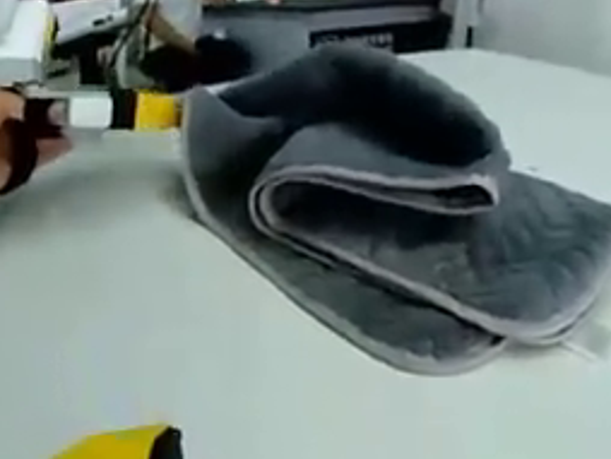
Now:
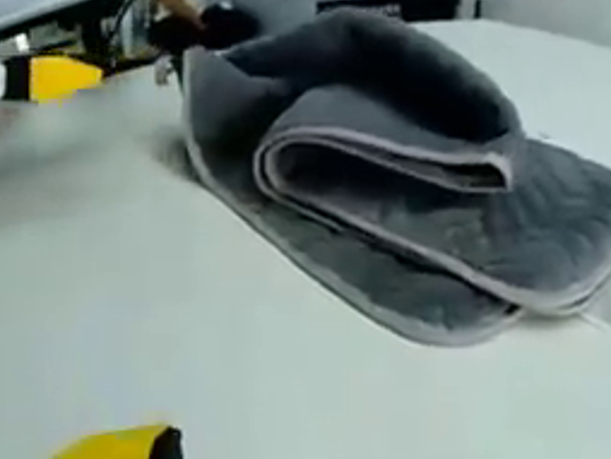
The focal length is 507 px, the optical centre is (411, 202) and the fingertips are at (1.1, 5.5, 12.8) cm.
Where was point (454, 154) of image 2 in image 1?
[441, 180]
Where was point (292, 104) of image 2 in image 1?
[285, 143]
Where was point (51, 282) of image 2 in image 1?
[57, 314]
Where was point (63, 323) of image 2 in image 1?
[69, 353]
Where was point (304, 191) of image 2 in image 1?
[298, 228]
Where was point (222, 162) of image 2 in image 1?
[219, 200]
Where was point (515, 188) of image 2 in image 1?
[502, 219]
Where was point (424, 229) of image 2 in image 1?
[413, 264]
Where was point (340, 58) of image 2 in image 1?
[330, 95]
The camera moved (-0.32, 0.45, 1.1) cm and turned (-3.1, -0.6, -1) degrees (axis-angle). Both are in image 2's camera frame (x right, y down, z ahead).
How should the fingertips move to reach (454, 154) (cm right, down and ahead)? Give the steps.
Match in image 1: (441, 180)
Lens distortion: small
With the camera's turn undone = (441, 180) rotated by (3.1, 0.6, 1) degrees = (447, 153)
Disparity in x = 447 - 454 = -7 px, too small to triangulate
Estimated depth ≈ 25.7 cm
Right of the camera = (x - centre x) × depth / focal length = (454 - 411) × 25.7 / 507 = 2.2 cm
Down from the camera = (y - centre y) × depth / focal length = (154 - 202) × 25.7 / 507 = -2.4 cm
From the fingertips = (right, down, depth) - fingertips = (2.2, -2.4, 25.7) - (1.1, 5.5, 12.8) = (1.1, -7.9, 12.9) cm
Between the fingers? no
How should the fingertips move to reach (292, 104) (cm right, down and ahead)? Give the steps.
Match in image 1: (285, 143)
Lens distortion: small
With the camera's turn undone = (285, 143) rotated by (3.1, 0.6, 1) degrees = (291, 113)
Disparity in y = 113 - 104 = 9 px, too small to triangulate
Estimated depth ≈ 31.8 cm
Right of the camera ≈ -7.7 cm
Down from the camera ≈ -6.4 cm
From the fingertips = (right, down, depth) - fingertips = (-7.7, -6.4, 31.8) - (1.1, 5.5, 12.8) = (-8.8, -11.9, 19.0) cm
Between the fingers? no
